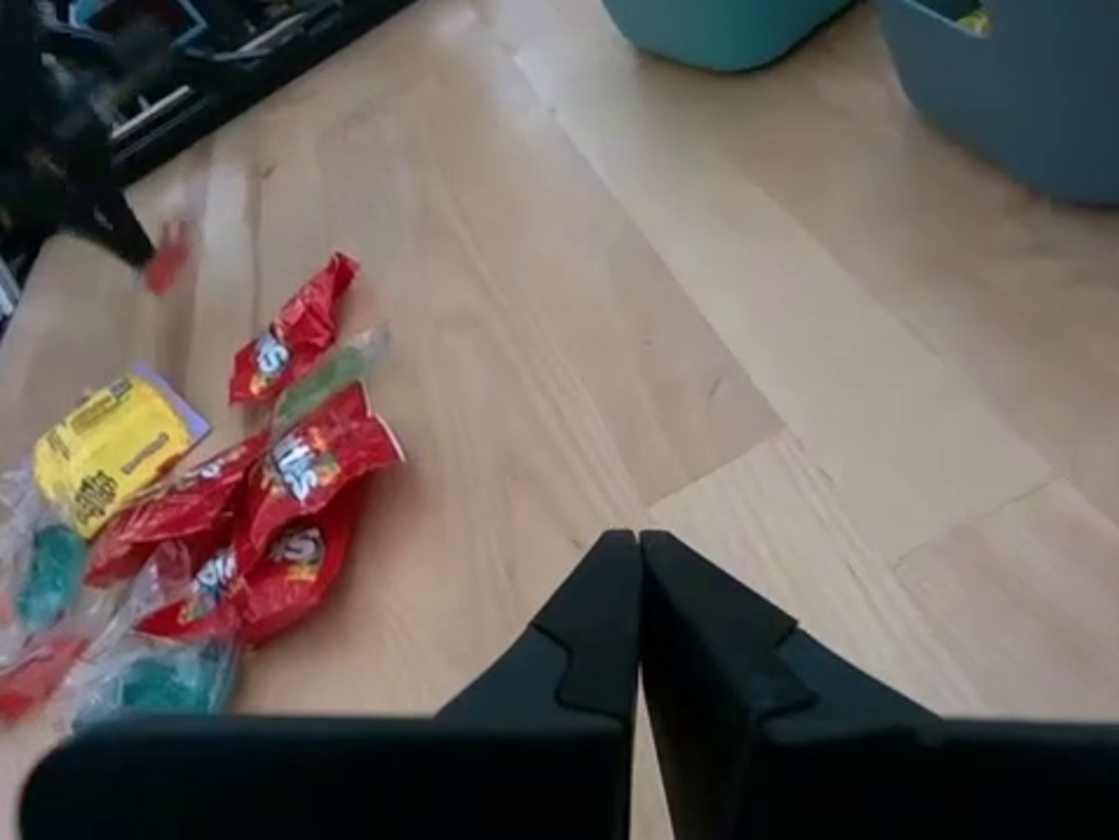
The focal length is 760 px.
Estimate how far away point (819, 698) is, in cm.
6.1
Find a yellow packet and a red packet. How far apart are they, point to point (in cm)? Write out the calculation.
Yellow packet: pixel (132, 428), depth ≈ 36.1 cm
Red packet: pixel (277, 357), depth ≈ 35.3 cm
Difference in the image plane ≈ 8.1 cm
Depth difference = 36.1 - 35.3 = 0.8 cm
Total distance = sqrt(difference in the image plane^2 + depth difference^2) = sqrt(8.1^2 + 0.8^2) = 8.1 cm
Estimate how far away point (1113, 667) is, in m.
0.155
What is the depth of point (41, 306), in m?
0.569
